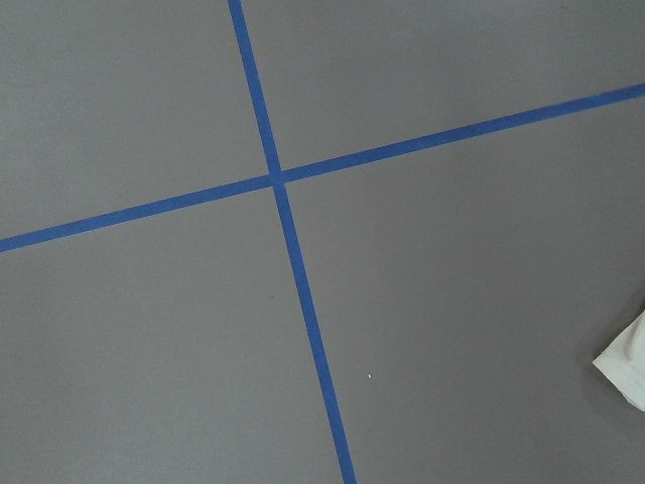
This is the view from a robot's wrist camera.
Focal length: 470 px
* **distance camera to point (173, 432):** 38.0 cm
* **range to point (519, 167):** 37.6 cm
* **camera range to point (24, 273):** 38.0 cm
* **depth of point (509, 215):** 37.6 cm
